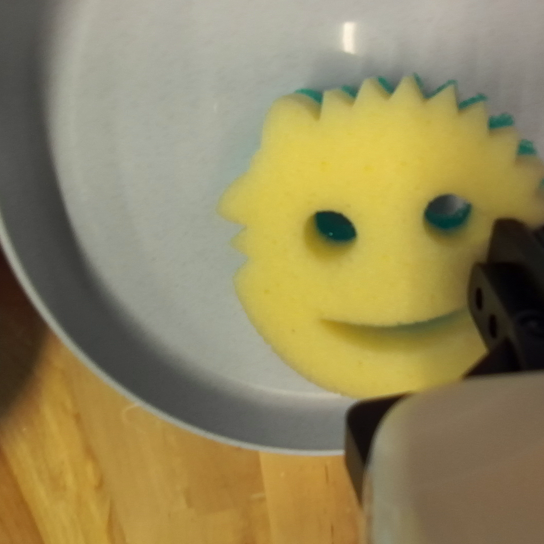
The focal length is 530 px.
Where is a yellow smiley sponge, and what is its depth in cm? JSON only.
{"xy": [385, 272], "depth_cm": 15.8}
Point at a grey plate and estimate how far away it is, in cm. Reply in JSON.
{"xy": [122, 182], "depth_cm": 18.4}
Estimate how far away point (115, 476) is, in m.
0.24
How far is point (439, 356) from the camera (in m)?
0.17
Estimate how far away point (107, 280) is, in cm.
19.8
